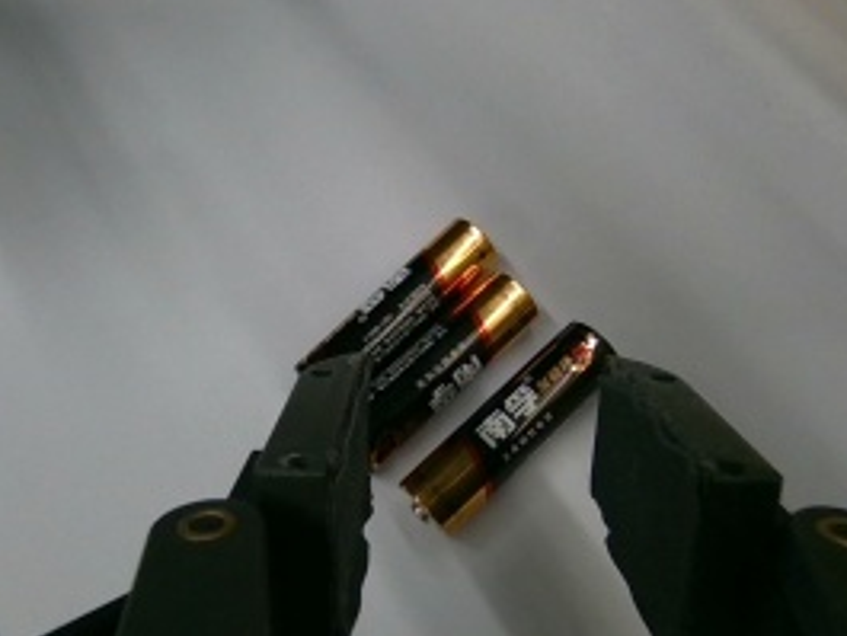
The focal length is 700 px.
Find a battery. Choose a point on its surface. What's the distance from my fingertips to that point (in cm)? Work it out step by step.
Where the fingertips would meet: pixel (469, 398), depth: about 11.2 cm
Battery: pixel (452, 487), depth: about 13.3 cm
Forward = object depth - fingertip depth = 13.3 - 11.2 = 2.1 cm
Right of the fingertips: about -0.2 cm
Down from the fingertips: about 1.8 cm
Distance = sqrt(forward^2 + right^2 + down^2) = sqrt(2.1^2 + (-0.2)^2 + 1.8^2) = 2.8 cm
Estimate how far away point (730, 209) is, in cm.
16.1
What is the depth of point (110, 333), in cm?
16.8
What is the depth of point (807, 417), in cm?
14.1
